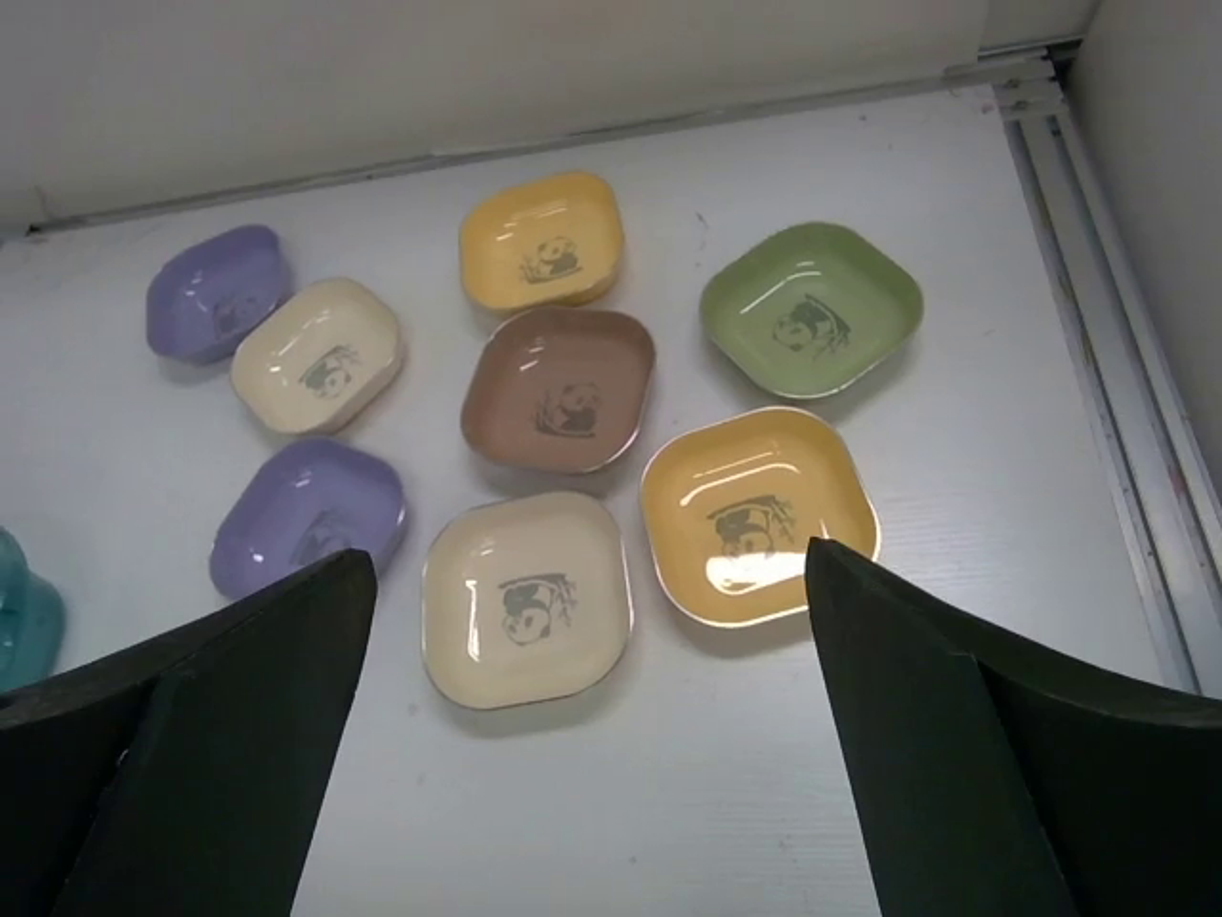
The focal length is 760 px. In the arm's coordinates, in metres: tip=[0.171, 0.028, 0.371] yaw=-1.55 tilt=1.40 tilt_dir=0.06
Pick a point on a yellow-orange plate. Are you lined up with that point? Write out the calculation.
Yellow-orange plate: pixel (760, 482)
Spot straight below the gripper: (738, 782)
Error right in the image ≈ 0.032 m
Error up in the image ≈ 0.194 m
Image right, in the arm's axes = (cos(yaw), sin(yaw)) = (cos(-1.55), sin(-1.55)) = (0.021, -1.000)
Image up, in the arm's axes = (-sin(yaw), cos(yaw)) = (1.000, 0.021)
Move = error right * image right + error up * image up = 0.032 * (0.021, -1.000) + 0.194 * (1.000, 0.021) = (0.195, -0.028) m
Goal = tip + move = (0.171, 0.028) + (0.195, -0.028) = (0.366, 0.000) m
Length of the move = sqrt(0.195^2 + (-0.028)^2) = 0.197 m
Lined up (within 0.02 m)? 0.197 >= 0.02, so no
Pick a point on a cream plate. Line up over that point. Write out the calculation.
Cream plate: pixel (527, 606)
Spot straight below the gripper: (738, 782)
Error right in the image ≈ -0.137 m
Error up in the image ≈ 0.118 m
Image right, in the arm's axes = (cos(yaw), sin(yaw)) = (cos(-1.55), sin(-1.55)) = (0.021, -1.000)
Image up, in the arm's axes = (-sin(yaw), cos(yaw)) = (1.000, 0.021)
Move = error right * image right + error up * image up = -0.137 * (0.021, -1.000) + 0.118 * (1.000, 0.021) = (0.115, 0.139) m
Goal = tip + move = (0.171, 0.028) + (0.115, 0.139) = (0.286, 0.167) m
Length of the move = sqrt(0.115^2 + 0.139^2) = 0.180 m
Lined up already (within 0.02 m)? 0.180 >= 0.02, so no
